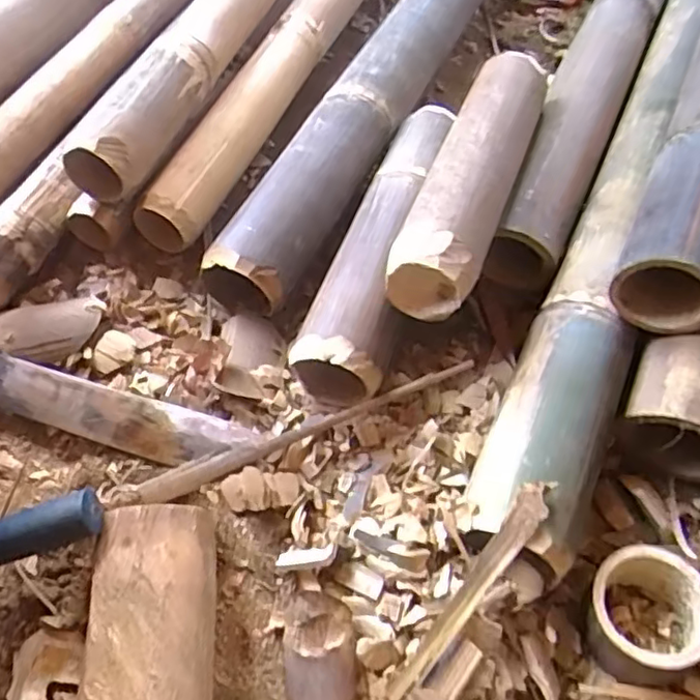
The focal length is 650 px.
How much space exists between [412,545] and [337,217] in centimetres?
25.5

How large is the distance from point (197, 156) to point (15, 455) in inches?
10.13

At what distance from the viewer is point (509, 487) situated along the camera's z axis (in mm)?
367

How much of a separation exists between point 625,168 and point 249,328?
13.05 inches

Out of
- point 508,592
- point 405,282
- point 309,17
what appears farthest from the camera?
point 309,17

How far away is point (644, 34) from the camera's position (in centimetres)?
67.0

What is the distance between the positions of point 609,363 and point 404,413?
137 mm

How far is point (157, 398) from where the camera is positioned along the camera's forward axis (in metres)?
0.451

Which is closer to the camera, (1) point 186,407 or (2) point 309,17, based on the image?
(1) point 186,407

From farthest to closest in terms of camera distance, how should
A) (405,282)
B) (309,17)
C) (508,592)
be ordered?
(309,17) > (405,282) > (508,592)

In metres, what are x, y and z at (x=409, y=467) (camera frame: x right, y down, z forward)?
(0.038, 0.076, 0.421)

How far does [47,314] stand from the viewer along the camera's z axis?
46.8 centimetres

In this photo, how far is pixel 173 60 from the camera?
20.08 inches

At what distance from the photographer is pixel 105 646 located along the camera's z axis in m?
0.342

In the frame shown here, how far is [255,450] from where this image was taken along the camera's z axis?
1.408 ft

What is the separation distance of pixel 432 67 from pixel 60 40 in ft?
1.127

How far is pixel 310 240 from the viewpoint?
0.470 meters

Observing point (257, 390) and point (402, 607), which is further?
point (257, 390)

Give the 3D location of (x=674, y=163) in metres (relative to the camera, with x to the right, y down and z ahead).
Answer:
(0.226, -0.130, 0.457)

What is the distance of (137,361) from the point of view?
1.561 feet

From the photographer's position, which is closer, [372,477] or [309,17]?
[372,477]

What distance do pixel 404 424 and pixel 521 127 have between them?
251mm

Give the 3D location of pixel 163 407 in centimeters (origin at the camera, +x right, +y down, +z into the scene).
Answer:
(-12.8, 3.9, 44.1)
